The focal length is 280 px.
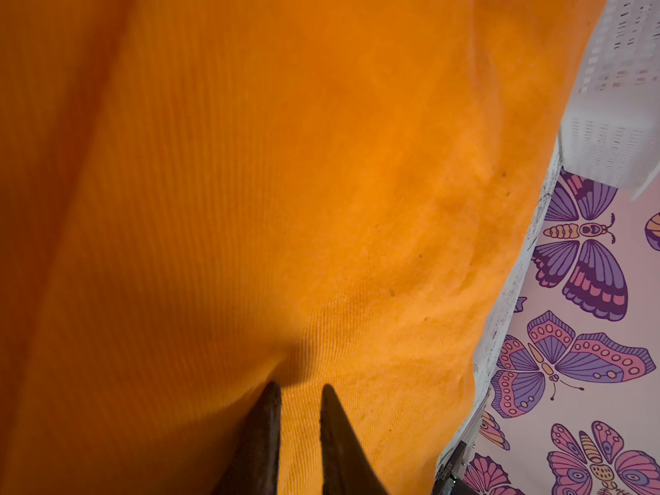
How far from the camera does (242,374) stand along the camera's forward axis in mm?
80

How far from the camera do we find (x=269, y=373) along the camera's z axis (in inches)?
3.48

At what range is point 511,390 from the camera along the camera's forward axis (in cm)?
71.5

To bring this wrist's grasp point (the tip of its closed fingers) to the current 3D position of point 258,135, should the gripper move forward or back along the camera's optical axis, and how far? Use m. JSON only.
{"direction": "back", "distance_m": 0.039}

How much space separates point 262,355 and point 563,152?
0.609m

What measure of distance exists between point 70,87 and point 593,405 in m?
0.878

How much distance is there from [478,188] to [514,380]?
2.453 ft

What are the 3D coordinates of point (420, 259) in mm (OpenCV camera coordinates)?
(35, 4, 115)

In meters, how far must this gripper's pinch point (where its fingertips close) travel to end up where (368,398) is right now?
0.046

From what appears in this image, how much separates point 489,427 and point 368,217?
0.870 metres

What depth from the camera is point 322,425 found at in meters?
0.080

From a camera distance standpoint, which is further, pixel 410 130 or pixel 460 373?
pixel 460 373

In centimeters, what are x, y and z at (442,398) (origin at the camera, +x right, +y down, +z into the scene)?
(7.2, 9.2, 19.2)

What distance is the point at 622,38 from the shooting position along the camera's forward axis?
330 mm

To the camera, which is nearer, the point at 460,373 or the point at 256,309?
the point at 256,309

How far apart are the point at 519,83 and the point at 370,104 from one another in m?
0.107

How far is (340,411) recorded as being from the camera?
7.9 centimetres

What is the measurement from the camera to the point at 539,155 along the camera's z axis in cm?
17.2

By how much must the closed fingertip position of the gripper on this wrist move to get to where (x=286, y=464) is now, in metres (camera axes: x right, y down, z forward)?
(-0.007, 0.031, 0.014)

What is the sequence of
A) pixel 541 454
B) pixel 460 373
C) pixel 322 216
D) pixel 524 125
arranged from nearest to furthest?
pixel 322 216 < pixel 524 125 < pixel 460 373 < pixel 541 454

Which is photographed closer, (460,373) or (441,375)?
(441,375)

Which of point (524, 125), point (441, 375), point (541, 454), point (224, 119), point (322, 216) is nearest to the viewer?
point (224, 119)

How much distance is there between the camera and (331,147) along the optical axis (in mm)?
70

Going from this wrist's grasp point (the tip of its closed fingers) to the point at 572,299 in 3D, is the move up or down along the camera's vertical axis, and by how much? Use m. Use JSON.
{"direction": "down", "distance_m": 0.052}

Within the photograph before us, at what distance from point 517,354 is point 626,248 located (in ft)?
0.945

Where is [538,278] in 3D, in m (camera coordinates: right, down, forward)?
(0.457, 0.064, 0.674)

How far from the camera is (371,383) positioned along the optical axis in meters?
0.128
